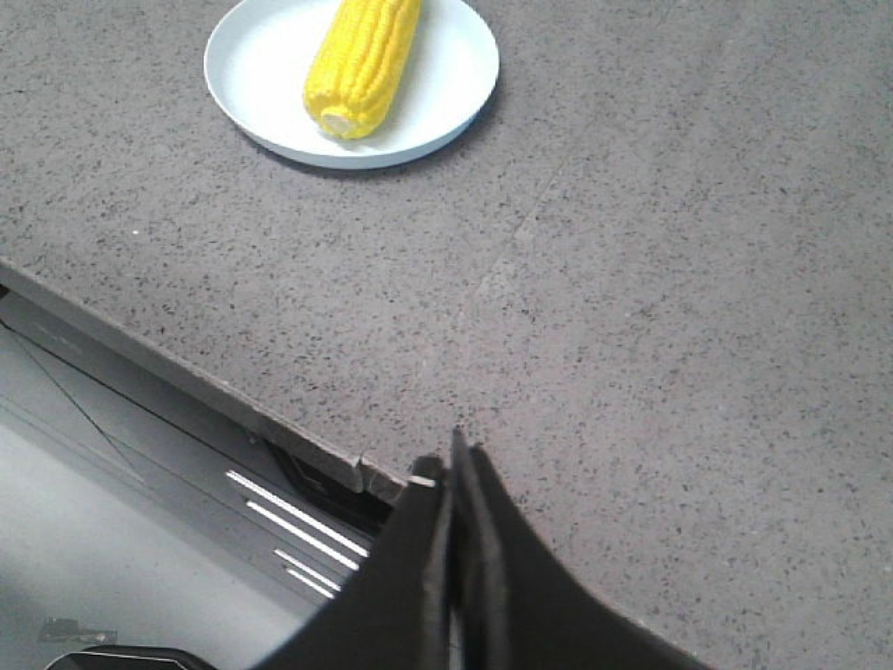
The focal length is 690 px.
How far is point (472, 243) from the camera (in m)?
0.384
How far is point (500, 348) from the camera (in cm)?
34.8
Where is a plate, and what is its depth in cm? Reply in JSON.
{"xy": [261, 48], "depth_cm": 46.1}
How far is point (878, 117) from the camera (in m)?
0.459
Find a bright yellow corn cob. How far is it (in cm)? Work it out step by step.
Location: (355, 76)
Edge pixels: (322, 46), (400, 77)
Size in the image = √((400 - 322)² + (77 - 46)²) = 84 px
True size ≈ 4.8 cm
Distance from the camera = focal length · true size / size in the image = 690 · 4.8 / 84 = 39.4 cm
